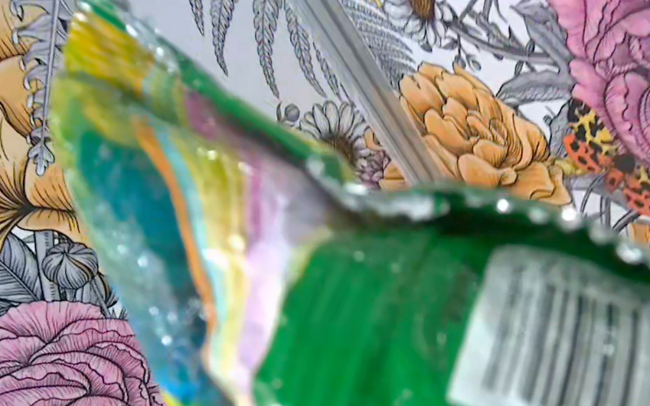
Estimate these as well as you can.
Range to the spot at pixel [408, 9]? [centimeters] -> 63.0 cm
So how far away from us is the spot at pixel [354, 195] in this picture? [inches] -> 2.8 in
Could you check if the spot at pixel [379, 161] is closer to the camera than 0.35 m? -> no
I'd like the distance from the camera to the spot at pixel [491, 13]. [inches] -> 20.9 in
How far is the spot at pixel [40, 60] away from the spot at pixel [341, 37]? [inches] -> 13.3 in
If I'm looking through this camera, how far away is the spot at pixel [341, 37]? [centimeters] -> 75.4 cm
